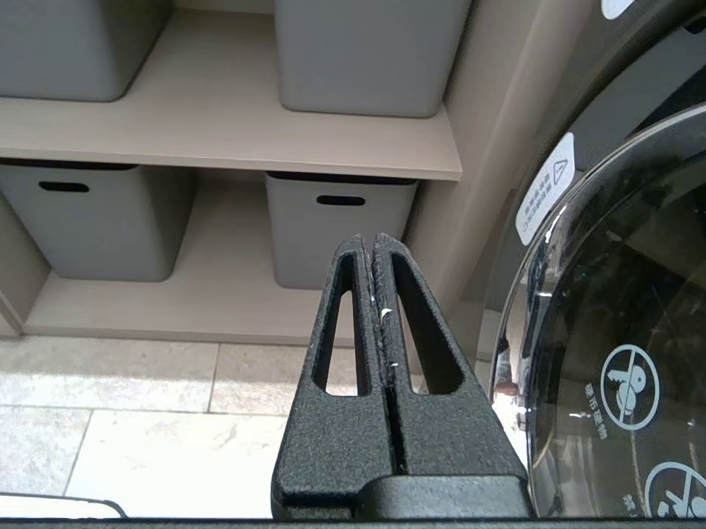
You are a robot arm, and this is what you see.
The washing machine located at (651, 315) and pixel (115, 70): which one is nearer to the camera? The washing machine located at (651, 315) sits closer.
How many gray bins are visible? There are four gray bins.
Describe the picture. A black gripper points toward beige shelves holding gray bins above a tiled floor, with the round glass door of a washing machine on the right.
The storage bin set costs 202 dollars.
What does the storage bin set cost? 202 dollars
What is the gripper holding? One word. Nothing
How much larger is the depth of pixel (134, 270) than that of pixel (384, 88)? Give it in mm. Something like 260 millimetres.
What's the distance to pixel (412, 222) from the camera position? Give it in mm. Looks like 870 millimetres.
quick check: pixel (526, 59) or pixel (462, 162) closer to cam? That would be pixel (526, 59).
